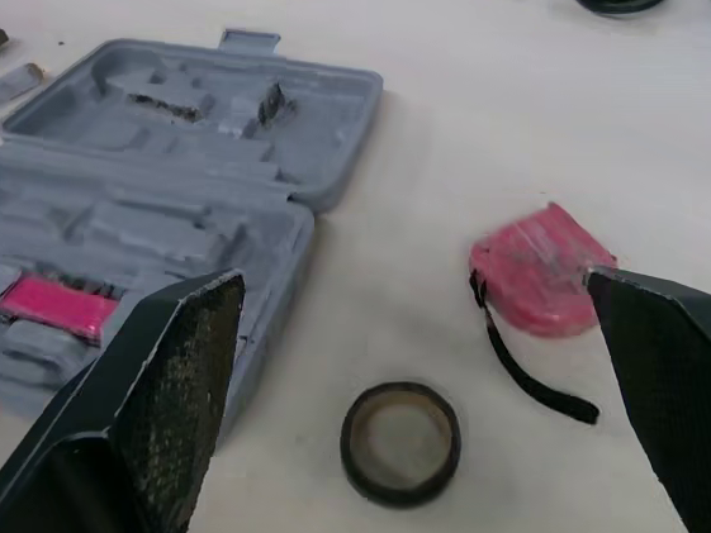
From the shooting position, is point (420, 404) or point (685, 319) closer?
point (685, 319)

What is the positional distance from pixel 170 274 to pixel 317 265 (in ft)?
0.226

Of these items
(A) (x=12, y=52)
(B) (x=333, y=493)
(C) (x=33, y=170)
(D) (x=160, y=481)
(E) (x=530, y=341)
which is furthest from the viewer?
(A) (x=12, y=52)

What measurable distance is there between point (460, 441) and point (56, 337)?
170 millimetres

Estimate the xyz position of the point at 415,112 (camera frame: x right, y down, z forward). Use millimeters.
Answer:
(41, -107, 344)

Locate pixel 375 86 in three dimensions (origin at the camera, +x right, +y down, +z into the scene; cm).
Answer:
(1.3, -12.0, 33.1)

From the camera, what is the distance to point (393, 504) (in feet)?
0.576

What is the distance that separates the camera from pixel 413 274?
248 mm

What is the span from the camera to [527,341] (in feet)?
0.728

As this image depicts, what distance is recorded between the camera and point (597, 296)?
0.318 feet

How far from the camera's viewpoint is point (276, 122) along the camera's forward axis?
326 mm

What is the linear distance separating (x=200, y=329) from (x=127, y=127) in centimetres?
29.0

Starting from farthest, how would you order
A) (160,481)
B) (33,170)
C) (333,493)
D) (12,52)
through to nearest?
(12,52) > (33,170) > (333,493) > (160,481)

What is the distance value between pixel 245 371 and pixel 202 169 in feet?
0.465

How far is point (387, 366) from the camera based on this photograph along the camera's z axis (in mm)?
214

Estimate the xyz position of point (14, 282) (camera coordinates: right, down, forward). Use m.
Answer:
(-0.154, 0.007, 0.229)

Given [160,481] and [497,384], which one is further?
[497,384]

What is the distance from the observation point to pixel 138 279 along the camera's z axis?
0.235 meters

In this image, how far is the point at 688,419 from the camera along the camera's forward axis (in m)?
0.069

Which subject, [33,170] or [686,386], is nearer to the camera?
[686,386]

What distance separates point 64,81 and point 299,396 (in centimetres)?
27.8

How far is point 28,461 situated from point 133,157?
274 mm

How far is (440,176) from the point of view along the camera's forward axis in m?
0.297
